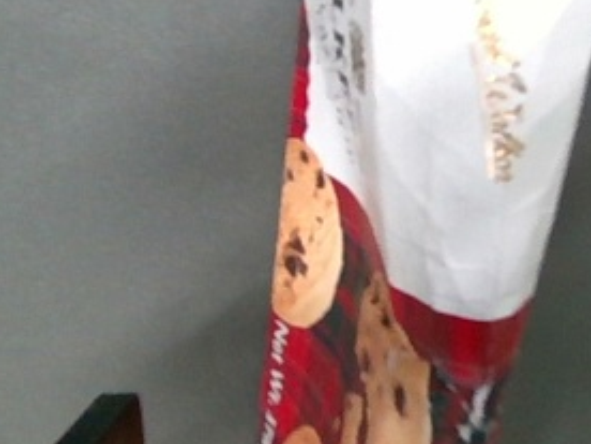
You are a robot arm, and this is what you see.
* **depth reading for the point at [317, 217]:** 19cm
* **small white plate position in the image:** not in this picture
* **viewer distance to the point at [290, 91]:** 21cm
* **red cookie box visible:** yes
